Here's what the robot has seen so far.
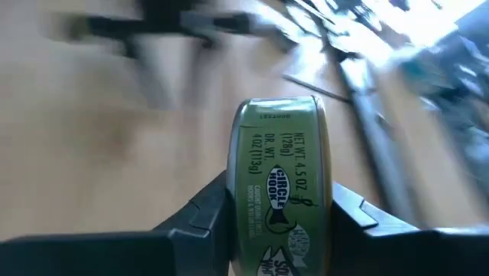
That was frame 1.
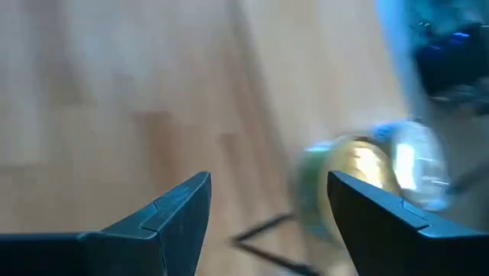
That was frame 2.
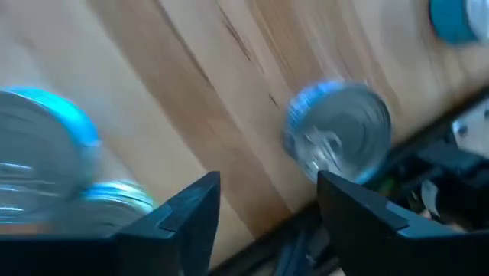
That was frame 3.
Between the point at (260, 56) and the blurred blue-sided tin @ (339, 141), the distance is 9.3 centimetres.
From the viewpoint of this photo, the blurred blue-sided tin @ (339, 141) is 19.8 centimetres away.
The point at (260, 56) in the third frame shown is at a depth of 19.9 centimetres.
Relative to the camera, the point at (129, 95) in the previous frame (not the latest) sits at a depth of 28.1 centimetres.
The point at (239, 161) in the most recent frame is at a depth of 21.8 centimetres.
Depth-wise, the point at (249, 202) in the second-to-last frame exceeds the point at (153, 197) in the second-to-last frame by 5.6 centimetres.
